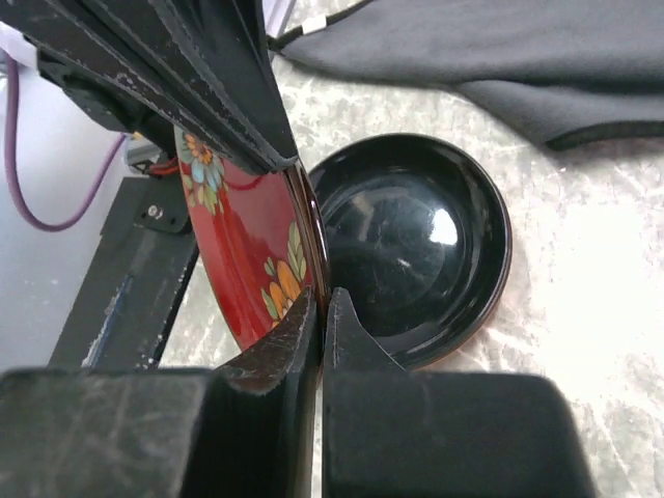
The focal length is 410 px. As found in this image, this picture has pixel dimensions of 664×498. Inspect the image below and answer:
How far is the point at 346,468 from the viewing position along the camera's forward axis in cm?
2.9

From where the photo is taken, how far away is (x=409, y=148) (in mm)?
254

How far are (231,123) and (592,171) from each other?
0.782 feet

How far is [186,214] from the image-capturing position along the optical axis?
363 mm

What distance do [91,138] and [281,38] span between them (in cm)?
26.6

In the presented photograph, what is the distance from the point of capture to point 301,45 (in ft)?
1.16

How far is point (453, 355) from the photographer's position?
0.808 feet

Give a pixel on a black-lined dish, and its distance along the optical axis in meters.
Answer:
(415, 243), 0.250 meters

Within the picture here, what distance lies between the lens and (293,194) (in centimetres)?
12.7

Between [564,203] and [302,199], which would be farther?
[564,203]

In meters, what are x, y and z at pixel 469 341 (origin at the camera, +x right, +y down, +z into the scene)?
(0.078, 0.057, 0.245)

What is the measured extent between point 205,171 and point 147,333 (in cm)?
19.4

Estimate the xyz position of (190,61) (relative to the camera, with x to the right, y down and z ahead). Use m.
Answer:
(-0.029, -0.037, 0.080)

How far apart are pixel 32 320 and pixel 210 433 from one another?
48.3 cm

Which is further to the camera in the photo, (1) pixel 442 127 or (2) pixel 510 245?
(1) pixel 442 127

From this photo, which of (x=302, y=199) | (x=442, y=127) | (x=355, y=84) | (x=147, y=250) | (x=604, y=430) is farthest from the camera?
(x=147, y=250)

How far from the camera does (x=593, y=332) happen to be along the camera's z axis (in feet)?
0.73

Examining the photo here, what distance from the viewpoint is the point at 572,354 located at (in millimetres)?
222
